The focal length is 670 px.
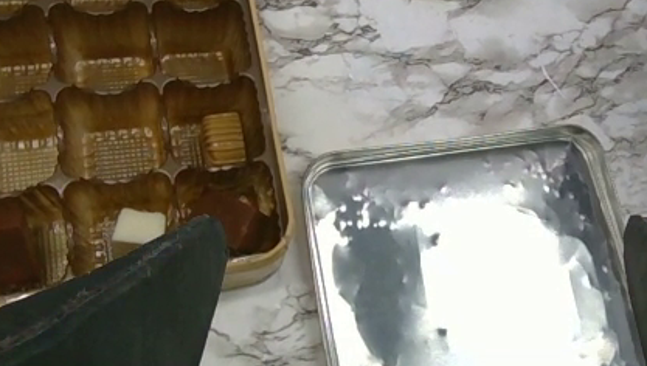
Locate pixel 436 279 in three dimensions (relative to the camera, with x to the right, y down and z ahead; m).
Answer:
(0.062, 0.053, 0.364)

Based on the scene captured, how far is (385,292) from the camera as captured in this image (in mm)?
359

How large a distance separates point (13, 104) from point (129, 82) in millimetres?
55

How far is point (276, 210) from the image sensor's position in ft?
1.063

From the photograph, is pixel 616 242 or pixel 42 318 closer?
pixel 42 318

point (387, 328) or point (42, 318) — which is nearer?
point (42, 318)

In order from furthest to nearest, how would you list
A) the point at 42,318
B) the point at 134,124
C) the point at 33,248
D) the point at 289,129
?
1. the point at 289,129
2. the point at 134,124
3. the point at 33,248
4. the point at 42,318

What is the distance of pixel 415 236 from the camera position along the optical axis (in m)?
0.370

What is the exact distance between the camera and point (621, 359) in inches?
14.22

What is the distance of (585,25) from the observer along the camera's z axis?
16.97 inches

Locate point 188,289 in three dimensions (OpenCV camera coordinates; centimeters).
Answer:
(-2.5, 2.0, 13.5)

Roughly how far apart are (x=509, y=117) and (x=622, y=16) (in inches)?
5.01

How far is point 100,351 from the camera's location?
4.12 inches

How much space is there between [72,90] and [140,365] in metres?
0.234

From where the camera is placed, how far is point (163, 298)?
0.125 metres

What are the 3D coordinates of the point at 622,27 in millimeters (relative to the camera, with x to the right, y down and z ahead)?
(208, -109, 435)

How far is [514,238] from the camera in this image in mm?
376

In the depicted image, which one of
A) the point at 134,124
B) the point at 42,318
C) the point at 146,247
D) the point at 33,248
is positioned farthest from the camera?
the point at 134,124

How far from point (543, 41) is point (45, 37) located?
28.5 centimetres

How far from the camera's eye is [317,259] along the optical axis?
35.8 cm

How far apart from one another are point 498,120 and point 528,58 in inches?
2.03

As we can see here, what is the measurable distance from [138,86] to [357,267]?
0.140m

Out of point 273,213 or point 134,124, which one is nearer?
point 273,213
